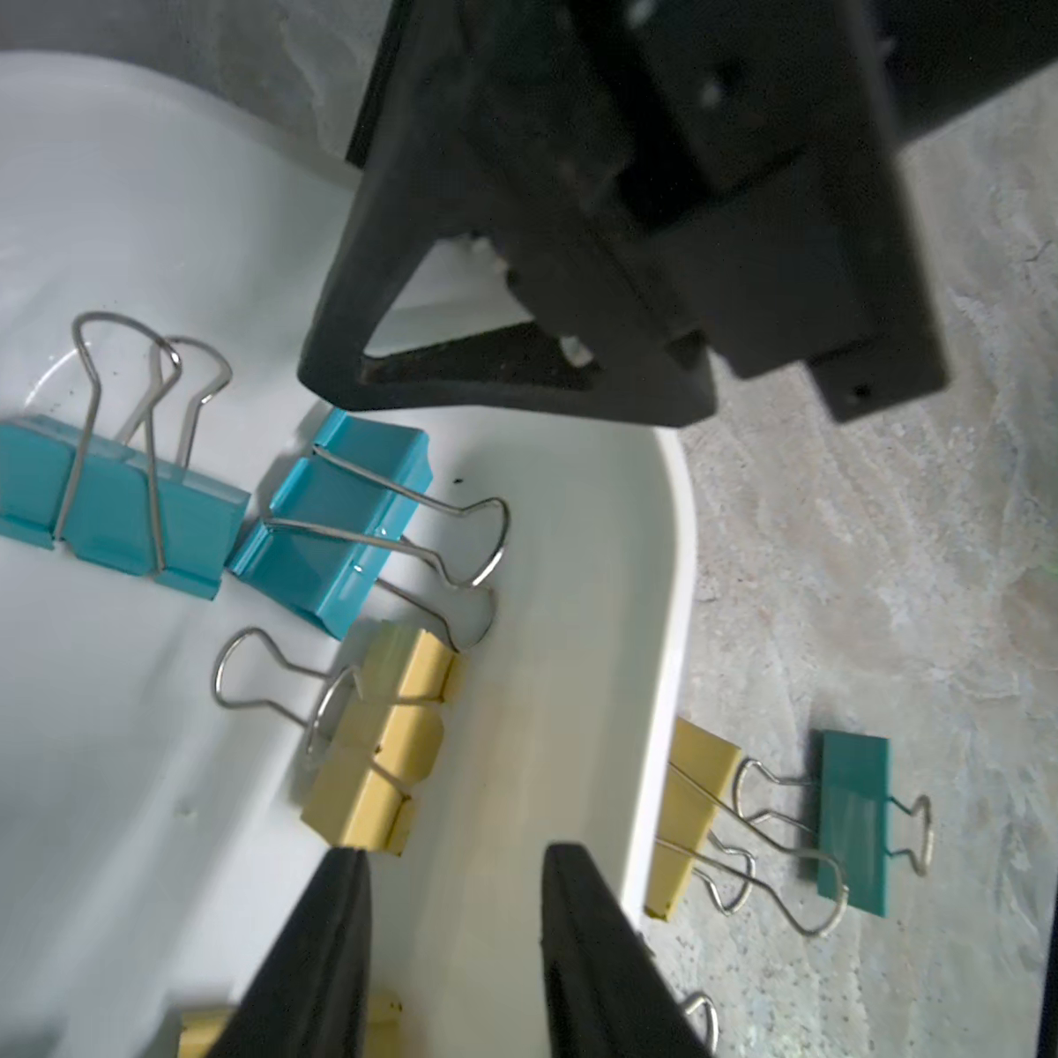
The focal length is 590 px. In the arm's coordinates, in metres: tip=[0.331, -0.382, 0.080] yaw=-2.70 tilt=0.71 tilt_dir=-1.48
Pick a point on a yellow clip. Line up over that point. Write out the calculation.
Yellow clip: at (382, 744)
Spot straight below the gripper: (392, 800)
Offset right in the image ≈ -0.003 m
Offset up in the image ≈ 0.014 m
Image right, in the arm's axes = (cos(yaw), sin(yaw)) = (cos(-2.70), sin(-2.70)) = (-0.904, -0.427)
Image up, in the arm's axes = (-sin(yaw), cos(yaw)) = (0.427, -0.904)
Move = offset right × image right + offset up × image up = -0.003 × (-0.904, -0.427) + 0.014 × (0.427, -0.904) = (0.009, -0.011) m
Goal = tip + move = (0.331, -0.382) + (0.009, -0.011) = (0.340, -0.393) m
Distance to move = √(0.009² + (-0.011)²) = 0.014 m
Lined up already (within 0.02 m)? 0.014 < 0.02, so yes
